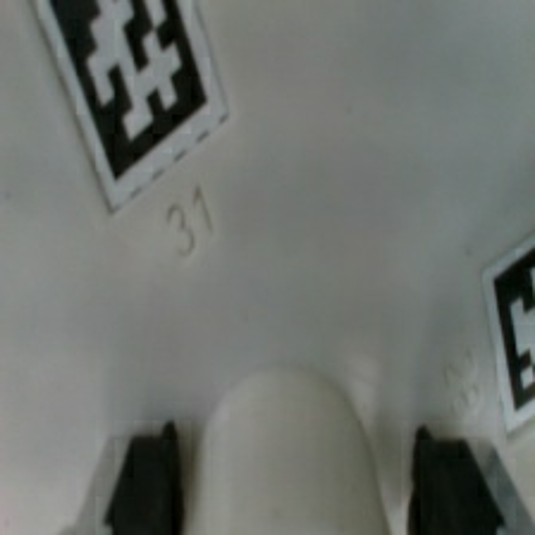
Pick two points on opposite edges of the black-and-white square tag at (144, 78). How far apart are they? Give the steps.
Real span ≈ 2.6 cm
Edge pixels: (75, 105), (209, 55)
Span in the image = √((209 - 75)² + (105 - 55)²) = 143 px
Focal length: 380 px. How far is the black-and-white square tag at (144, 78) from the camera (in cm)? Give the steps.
Depth = focal length × real span / span in the image = 380 × 2.6 / 143 = 6.9 cm
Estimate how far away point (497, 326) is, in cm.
8.2
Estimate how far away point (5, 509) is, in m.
0.085
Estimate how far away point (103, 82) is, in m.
0.070
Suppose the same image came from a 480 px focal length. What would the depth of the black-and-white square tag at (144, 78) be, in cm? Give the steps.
Depth = focal length × real span / span in the image = 480 × 2.6 / 143 = 8.7 cm
